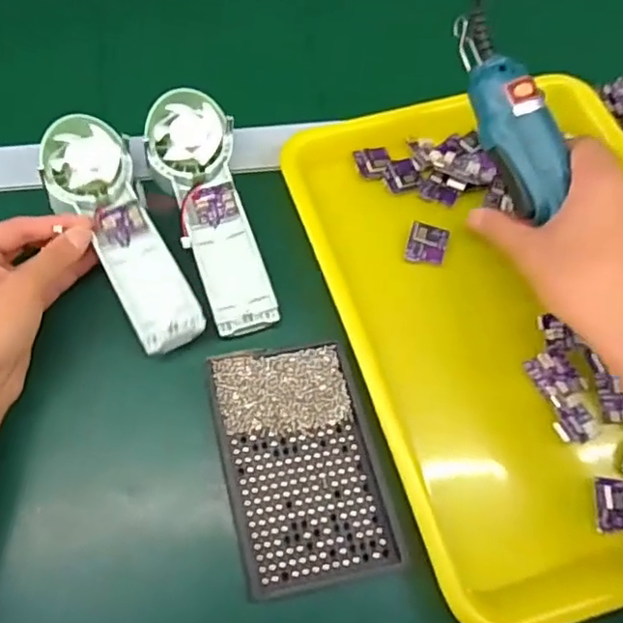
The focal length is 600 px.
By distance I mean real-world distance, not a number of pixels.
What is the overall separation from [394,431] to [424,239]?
14.0cm

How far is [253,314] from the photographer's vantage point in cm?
40.1

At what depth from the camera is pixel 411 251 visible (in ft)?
1.47

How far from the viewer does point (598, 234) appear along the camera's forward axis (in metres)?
0.37

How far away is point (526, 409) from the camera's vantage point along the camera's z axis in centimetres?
43.5

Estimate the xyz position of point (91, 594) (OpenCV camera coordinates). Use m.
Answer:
(-0.135, 0.168, 0.362)

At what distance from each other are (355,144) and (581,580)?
1.008 feet

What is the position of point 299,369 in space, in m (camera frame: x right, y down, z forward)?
(-0.011, 0.035, 0.394)

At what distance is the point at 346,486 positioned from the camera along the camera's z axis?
1.255 feet

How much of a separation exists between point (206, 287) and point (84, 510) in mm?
161

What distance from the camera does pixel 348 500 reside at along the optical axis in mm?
380

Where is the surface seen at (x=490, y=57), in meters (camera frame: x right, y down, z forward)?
(0.109, -0.164, 0.397)

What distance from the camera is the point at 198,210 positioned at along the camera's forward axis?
0.41 m

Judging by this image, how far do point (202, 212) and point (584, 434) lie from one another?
27.8 centimetres

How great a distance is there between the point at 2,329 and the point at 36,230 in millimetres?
78

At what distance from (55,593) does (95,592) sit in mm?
23

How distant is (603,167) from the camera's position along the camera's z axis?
37.9 centimetres

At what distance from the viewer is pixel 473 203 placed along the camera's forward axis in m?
0.46
